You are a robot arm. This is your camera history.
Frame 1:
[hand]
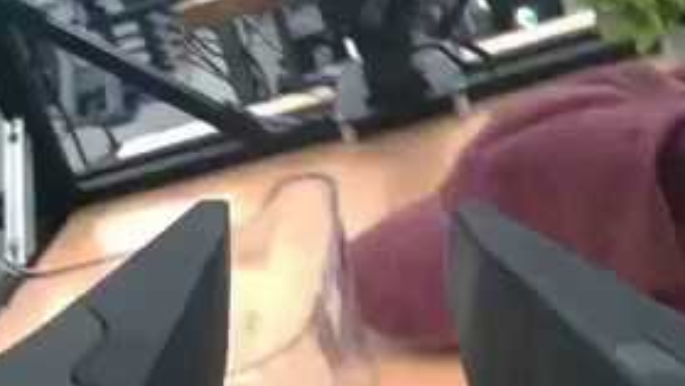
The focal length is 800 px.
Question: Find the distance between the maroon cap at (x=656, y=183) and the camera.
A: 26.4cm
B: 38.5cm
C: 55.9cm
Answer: B: 38.5cm

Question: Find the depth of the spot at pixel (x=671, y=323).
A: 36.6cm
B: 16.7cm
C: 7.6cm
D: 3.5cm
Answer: C: 7.6cm

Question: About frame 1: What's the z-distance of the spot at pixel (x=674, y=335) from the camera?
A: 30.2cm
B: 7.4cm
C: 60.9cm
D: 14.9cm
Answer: B: 7.4cm

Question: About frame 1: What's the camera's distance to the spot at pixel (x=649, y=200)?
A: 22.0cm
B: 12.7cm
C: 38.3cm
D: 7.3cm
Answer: C: 38.3cm

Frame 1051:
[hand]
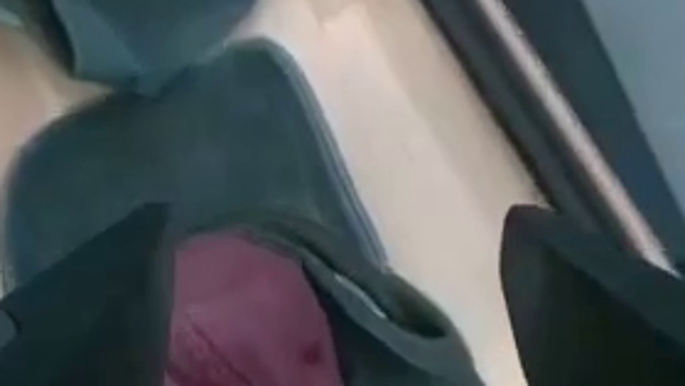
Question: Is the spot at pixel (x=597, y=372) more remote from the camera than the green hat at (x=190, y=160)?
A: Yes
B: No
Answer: B: No

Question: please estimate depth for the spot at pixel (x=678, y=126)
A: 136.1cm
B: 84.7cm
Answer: A: 136.1cm

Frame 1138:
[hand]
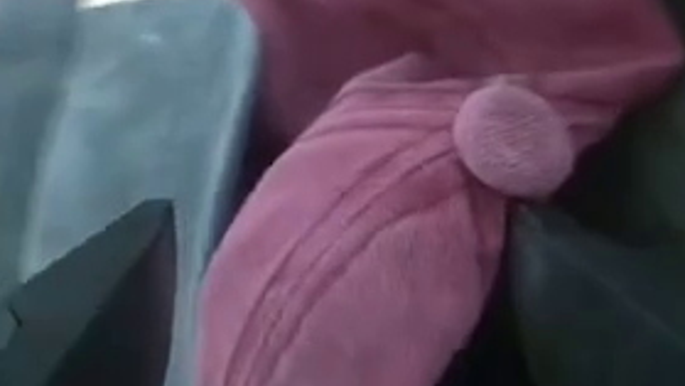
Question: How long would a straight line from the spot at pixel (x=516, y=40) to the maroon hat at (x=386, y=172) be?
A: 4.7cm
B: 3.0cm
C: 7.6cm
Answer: A: 4.7cm

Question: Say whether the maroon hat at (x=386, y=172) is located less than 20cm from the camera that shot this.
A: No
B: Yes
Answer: B: Yes

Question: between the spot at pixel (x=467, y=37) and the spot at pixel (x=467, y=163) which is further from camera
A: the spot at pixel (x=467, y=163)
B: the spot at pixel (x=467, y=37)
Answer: B: the spot at pixel (x=467, y=37)

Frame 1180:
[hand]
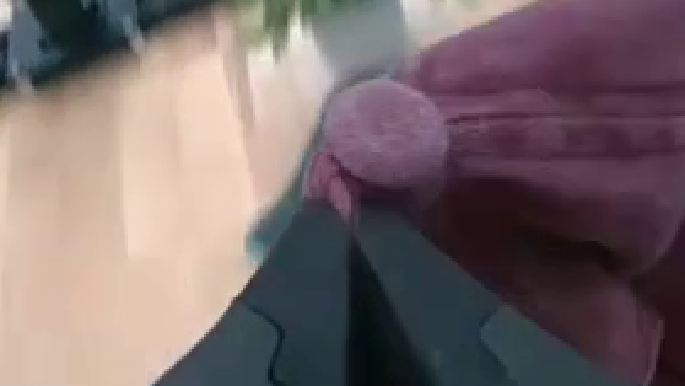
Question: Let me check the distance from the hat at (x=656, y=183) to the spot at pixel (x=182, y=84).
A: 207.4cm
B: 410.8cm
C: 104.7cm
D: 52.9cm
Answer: D: 52.9cm

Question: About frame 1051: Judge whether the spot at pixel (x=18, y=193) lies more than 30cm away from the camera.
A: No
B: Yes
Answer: B: Yes

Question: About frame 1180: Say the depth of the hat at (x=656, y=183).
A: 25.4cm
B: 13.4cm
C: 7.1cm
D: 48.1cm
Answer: B: 13.4cm

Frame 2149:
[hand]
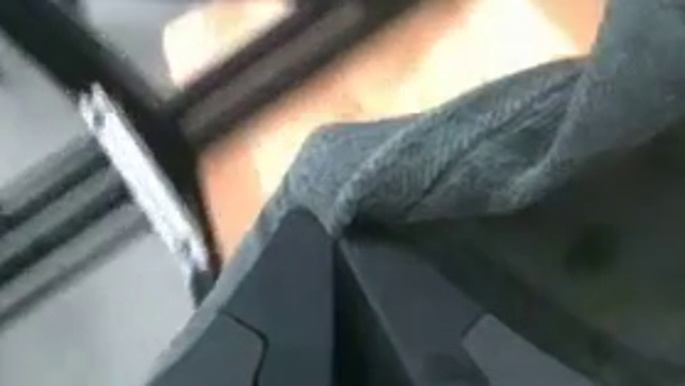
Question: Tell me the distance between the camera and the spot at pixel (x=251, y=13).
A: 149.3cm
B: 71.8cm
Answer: B: 71.8cm

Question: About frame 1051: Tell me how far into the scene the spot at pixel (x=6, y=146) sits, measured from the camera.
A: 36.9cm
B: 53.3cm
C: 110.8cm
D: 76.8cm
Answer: A: 36.9cm

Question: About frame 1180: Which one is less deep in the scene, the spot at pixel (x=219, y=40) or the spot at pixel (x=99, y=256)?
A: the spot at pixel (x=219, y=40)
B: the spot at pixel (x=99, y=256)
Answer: B: the spot at pixel (x=99, y=256)

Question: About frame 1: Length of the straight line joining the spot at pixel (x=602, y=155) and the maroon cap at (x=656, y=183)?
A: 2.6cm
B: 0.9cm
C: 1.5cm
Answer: A: 2.6cm

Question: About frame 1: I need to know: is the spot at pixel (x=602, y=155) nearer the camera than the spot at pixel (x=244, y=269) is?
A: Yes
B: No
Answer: A: Yes

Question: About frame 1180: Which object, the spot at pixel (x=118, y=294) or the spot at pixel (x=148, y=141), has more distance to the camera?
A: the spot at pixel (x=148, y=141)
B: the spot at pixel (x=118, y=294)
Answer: A: the spot at pixel (x=148, y=141)

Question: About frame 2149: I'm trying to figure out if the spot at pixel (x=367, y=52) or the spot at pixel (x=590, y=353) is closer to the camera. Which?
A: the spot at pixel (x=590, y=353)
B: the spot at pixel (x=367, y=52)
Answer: A: the spot at pixel (x=590, y=353)

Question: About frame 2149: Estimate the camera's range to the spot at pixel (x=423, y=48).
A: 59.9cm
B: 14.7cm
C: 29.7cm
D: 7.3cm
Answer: A: 59.9cm

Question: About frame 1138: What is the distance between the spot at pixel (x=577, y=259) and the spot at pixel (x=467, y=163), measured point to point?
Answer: 2.9cm

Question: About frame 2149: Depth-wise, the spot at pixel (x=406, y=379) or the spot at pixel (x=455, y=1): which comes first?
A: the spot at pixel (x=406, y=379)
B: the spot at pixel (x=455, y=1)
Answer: A: the spot at pixel (x=406, y=379)

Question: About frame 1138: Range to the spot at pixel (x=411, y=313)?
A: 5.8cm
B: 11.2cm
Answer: B: 11.2cm

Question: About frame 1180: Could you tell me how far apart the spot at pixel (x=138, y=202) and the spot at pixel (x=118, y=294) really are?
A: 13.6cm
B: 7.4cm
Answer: B: 7.4cm

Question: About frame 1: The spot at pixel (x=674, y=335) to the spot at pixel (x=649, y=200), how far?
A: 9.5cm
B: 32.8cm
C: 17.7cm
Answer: B: 32.8cm

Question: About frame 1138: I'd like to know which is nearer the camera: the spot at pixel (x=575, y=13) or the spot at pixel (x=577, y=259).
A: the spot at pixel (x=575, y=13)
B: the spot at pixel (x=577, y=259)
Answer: B: the spot at pixel (x=577, y=259)

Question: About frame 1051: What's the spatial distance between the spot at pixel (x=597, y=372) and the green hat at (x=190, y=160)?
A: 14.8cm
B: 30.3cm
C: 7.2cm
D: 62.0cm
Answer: B: 30.3cm

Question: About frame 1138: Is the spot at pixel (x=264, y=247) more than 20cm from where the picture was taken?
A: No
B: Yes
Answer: A: No

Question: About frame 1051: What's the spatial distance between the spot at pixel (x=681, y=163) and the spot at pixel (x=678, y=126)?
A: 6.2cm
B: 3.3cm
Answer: A: 6.2cm

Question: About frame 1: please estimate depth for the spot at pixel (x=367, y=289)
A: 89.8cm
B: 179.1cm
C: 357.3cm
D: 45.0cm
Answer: D: 45.0cm

